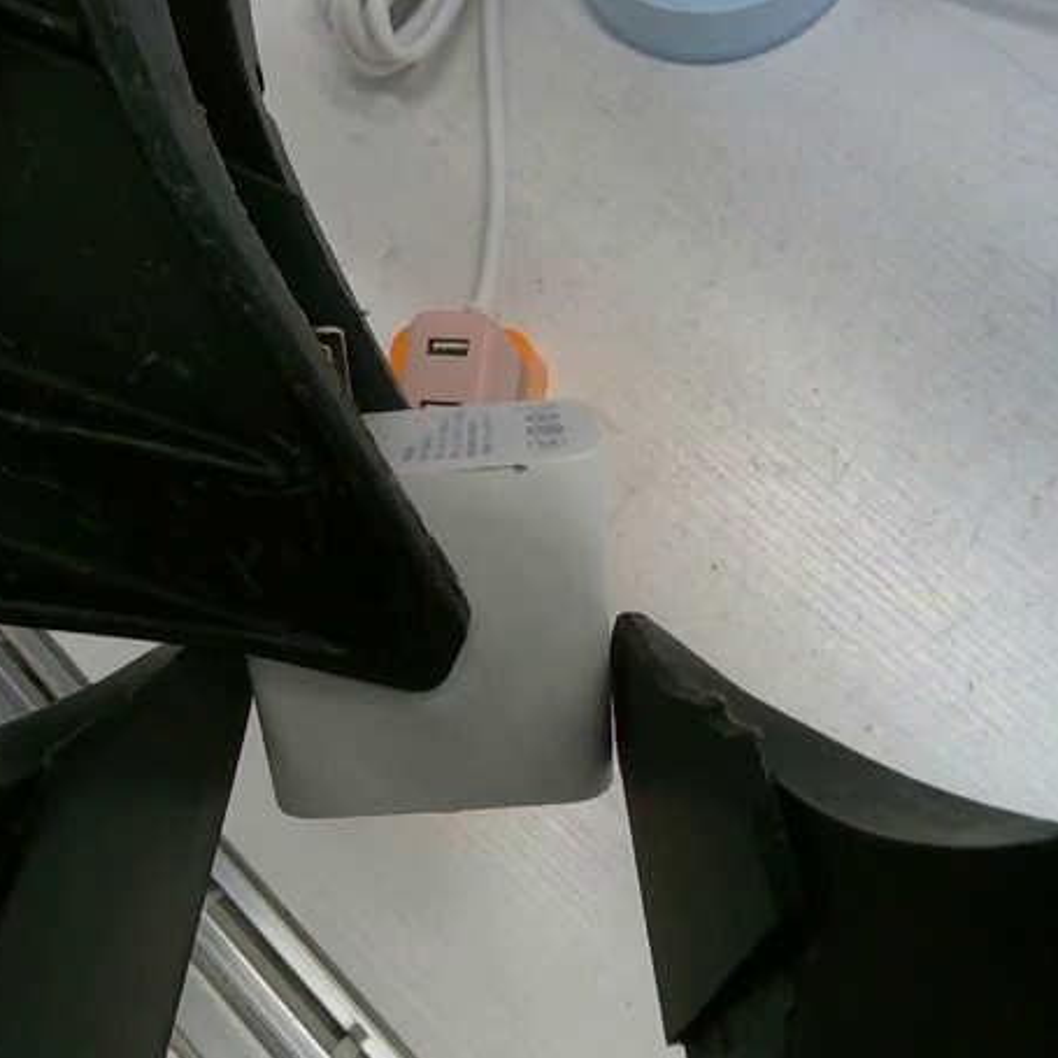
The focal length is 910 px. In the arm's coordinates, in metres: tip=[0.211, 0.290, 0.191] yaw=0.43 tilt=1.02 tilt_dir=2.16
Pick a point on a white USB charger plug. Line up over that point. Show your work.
White USB charger plug: pixel (505, 489)
Going straight down, the gripper lands at: (429, 633)
Error right in the picture ≈ 0.018 m
Error up in the picture ≈ 0.019 m
Picture right, in the arm's axes = (cos(yaw), sin(yaw)) = (cos(0.43), sin(0.43)) = (0.909, 0.417)
Picture up, in the arm's axes = (-sin(yaw), cos(yaw)) = (-0.417, 0.909)
Move = error right × picture right + error up × picture up = 0.018 × (0.909, 0.417) + 0.019 × (-0.417, 0.909) = (0.008, 0.025) m
Target = tip + move = (0.211, 0.290) + (0.008, 0.025) = (0.219, 0.315) m
Distance to move = √(0.008² + 0.025²) = 0.026 m
Lined up already (within 0.02 m)? 0.026 ≥ 0.02, so no
